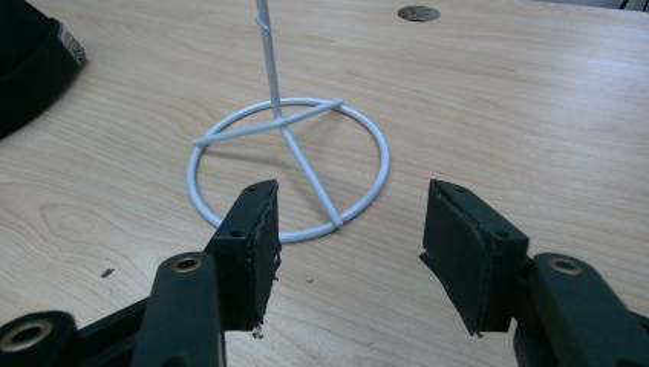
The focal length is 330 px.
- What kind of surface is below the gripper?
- A light wood-grain tabletop
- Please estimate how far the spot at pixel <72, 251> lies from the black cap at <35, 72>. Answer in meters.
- Around 0.19 m, point to point.
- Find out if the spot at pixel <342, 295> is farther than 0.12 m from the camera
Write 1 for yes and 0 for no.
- 1
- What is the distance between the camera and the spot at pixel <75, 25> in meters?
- Roughly 0.41 m.
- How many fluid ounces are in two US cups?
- There are 16 US fluid ounces in two US cups.
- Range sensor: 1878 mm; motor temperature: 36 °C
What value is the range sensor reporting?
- The range sensor is reporting 1878 mm.
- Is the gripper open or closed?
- It is open
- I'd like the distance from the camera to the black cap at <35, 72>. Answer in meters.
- The black cap at <35, 72> sits about 0.28 m away.
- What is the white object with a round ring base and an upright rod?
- A white wire stand
